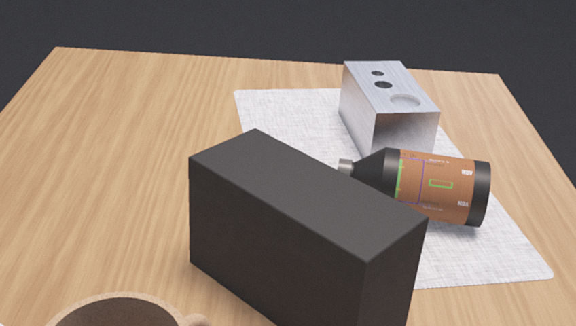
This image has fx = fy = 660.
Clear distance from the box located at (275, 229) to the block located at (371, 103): 168 mm
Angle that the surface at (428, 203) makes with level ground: 88 degrees
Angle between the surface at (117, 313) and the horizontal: 90 degrees
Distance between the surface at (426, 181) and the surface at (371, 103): 131 mm
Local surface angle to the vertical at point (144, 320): 0 degrees
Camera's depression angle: 31 degrees
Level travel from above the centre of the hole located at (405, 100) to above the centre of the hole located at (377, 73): 74 mm
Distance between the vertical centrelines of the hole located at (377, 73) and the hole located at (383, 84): 31 mm
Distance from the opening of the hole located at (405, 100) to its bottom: 4 mm
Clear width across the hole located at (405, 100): 34 mm
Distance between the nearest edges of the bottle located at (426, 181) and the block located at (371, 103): 39 mm
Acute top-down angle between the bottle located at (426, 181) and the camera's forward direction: 82 degrees
